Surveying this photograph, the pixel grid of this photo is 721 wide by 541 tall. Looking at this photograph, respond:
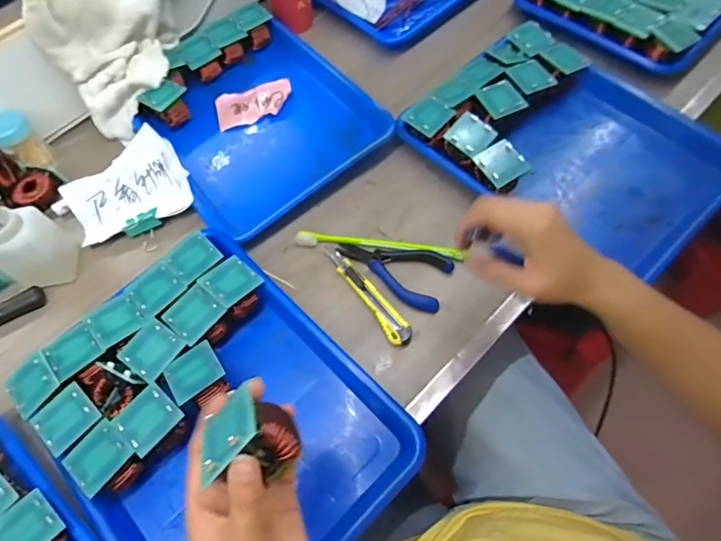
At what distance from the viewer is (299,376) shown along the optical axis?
18.33 inches

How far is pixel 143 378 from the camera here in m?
0.420

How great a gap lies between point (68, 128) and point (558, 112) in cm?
64.5

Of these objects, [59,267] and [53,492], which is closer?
[53,492]

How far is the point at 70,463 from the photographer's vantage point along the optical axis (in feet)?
1.279

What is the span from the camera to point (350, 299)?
490 millimetres

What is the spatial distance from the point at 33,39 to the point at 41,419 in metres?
0.435

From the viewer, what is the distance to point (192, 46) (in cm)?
63.5

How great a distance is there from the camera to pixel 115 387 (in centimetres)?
43.1

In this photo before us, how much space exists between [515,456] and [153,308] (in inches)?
15.89

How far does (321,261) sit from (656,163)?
0.420 metres

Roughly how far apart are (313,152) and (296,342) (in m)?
0.249

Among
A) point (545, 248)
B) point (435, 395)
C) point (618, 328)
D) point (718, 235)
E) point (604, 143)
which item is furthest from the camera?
point (718, 235)

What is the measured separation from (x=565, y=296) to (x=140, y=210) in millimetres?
474

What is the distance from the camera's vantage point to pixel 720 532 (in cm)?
76.2

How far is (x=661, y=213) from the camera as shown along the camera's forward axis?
539 mm

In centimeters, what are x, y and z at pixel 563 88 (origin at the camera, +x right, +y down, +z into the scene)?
(25.8, -23.3, 58.9)

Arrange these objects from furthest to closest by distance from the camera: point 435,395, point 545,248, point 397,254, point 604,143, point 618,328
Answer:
point 604,143 > point 397,254 > point 435,395 > point 618,328 > point 545,248

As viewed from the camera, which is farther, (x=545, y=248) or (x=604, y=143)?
(x=604, y=143)

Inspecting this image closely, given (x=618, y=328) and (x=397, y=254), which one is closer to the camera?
(x=618, y=328)

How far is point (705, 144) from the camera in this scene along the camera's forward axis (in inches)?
21.36

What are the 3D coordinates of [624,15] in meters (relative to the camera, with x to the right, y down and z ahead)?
(0.352, -0.339, 0.615)

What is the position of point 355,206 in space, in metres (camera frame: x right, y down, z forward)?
(-0.006, -0.072, 0.527)
